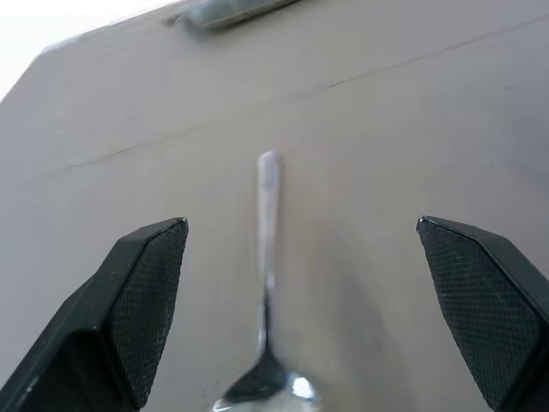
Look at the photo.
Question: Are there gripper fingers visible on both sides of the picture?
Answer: Yes, one on each side.

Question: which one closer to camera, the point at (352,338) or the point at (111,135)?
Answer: point at (352,338)

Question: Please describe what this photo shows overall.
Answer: A shiny metal spoon lies on a plain greyish surface, with its bowl end nearest the camera. Two dark gripper fingers reach in from the left and right edges. Part of a blurry grey-green object is visible at the top, and the upper left corner is bright white.

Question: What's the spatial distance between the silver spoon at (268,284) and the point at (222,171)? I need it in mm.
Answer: 89

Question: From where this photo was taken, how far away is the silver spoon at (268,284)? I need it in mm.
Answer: 146

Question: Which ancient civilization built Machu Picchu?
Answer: The Inca civilization built Machu Picchu in the 15th century.

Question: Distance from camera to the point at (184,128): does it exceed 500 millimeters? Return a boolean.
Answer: false

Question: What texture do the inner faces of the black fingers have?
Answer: They have a fine, grid-like texture.

